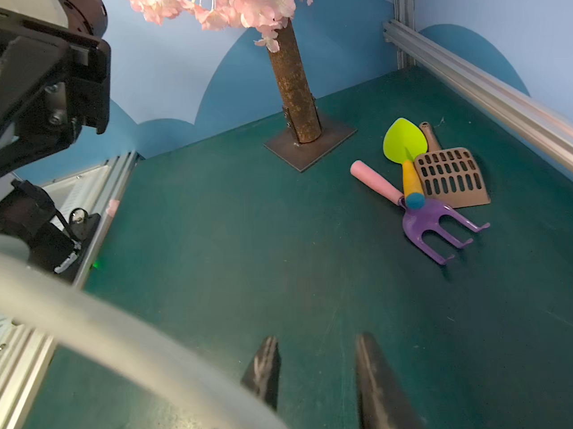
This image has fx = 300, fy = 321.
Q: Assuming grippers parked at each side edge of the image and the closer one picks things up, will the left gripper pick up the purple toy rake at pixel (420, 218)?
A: no
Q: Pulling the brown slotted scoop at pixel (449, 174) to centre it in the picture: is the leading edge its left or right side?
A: left
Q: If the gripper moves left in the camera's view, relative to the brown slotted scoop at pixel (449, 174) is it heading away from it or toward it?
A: away from it
